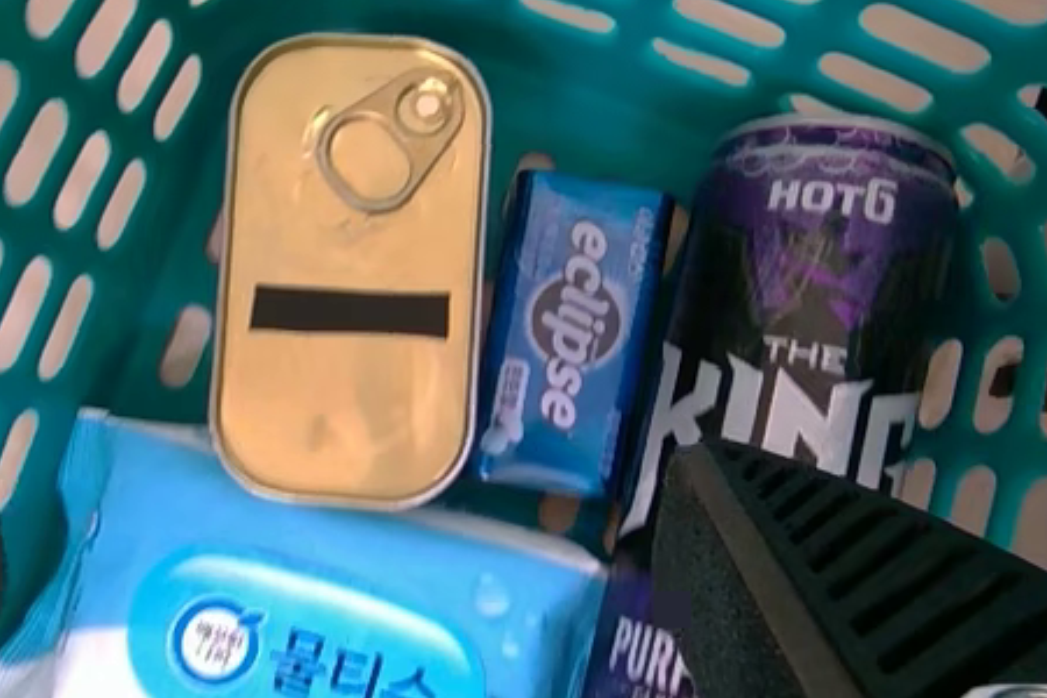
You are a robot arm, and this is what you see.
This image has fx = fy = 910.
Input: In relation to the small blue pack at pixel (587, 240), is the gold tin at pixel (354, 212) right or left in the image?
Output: Left.
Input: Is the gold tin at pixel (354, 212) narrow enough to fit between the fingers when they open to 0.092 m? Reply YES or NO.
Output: YES.
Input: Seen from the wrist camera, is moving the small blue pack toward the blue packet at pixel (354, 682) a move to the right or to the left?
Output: Left.
